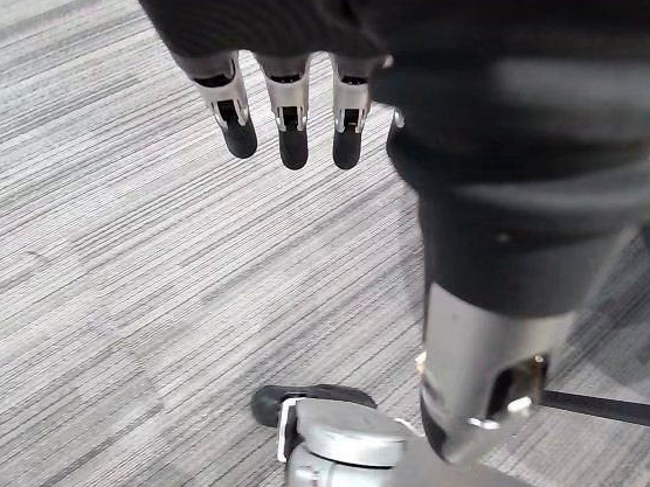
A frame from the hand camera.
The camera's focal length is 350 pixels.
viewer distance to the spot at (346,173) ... 24.7 inches
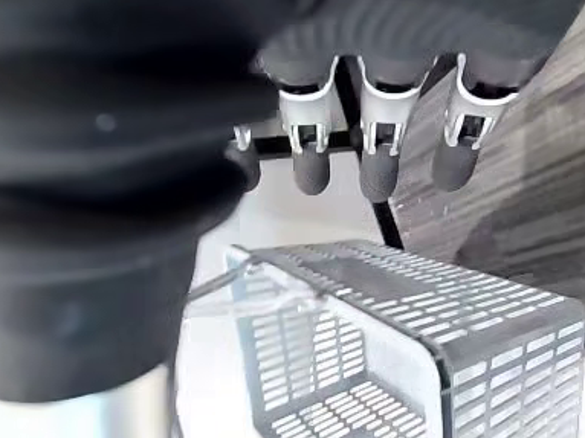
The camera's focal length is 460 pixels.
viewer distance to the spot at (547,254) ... 27.4 inches
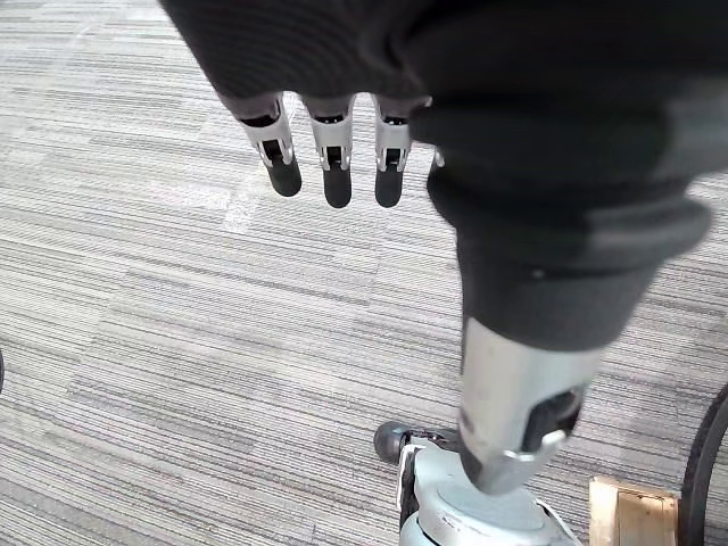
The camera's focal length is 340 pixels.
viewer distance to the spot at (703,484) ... 16.8 inches
